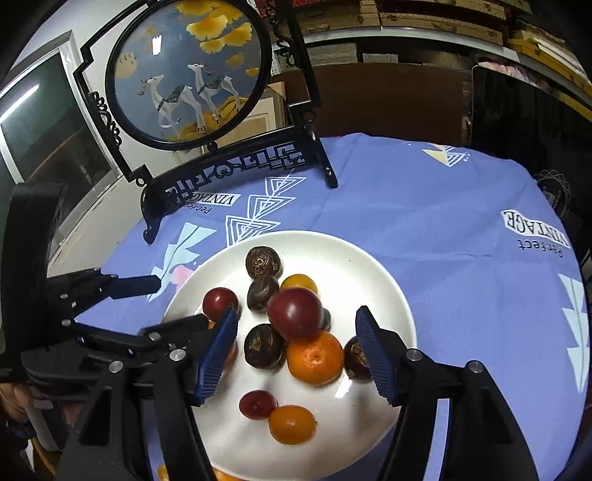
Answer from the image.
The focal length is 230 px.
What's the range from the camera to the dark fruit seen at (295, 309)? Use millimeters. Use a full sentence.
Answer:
Looking through the camera, the dark fruit seen at (295, 309) is about 151 millimeters away.
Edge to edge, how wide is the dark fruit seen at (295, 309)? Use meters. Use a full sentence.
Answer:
The breadth of the dark fruit seen at (295, 309) is about 0.039 meters.
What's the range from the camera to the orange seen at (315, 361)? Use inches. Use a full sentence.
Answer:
Measured from the camera, the orange seen at (315, 361) is 6.1 inches away.
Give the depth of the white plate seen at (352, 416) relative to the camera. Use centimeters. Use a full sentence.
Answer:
From the lens, the white plate seen at (352, 416) is about 14.7 centimeters away.
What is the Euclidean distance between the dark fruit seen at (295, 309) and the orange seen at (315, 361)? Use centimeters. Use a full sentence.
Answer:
The vector from the dark fruit seen at (295, 309) to the orange seen at (315, 361) has a length of 4.5 centimeters.
